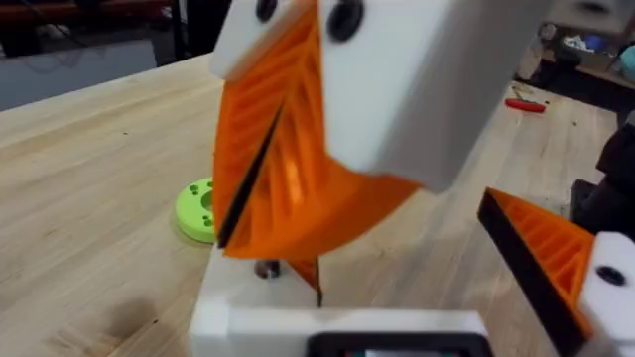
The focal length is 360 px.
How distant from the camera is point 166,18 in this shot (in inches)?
112.77

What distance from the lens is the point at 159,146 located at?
0.483 m

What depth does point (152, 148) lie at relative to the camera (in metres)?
0.477

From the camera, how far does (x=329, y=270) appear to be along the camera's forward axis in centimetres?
35.7

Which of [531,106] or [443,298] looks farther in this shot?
[531,106]

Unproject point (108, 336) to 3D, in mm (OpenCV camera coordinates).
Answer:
(-159, 119, 278)

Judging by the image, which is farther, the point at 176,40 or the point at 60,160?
the point at 176,40

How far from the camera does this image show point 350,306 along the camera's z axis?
0.328 metres

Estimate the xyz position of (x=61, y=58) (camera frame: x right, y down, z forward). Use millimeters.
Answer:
(-925, -452, 1316)

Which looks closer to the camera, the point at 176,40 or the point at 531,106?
the point at 531,106

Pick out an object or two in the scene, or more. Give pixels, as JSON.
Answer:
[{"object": "white angular holder", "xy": [248, 297]}]

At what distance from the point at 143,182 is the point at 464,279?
0.372 metres

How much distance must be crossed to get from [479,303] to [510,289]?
0.046 meters

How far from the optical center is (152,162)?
0.454 meters

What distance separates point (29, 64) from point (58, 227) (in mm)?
1256

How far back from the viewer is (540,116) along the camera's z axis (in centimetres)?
74.0

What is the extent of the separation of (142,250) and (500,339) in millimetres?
340

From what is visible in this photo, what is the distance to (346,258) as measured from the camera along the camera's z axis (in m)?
0.372
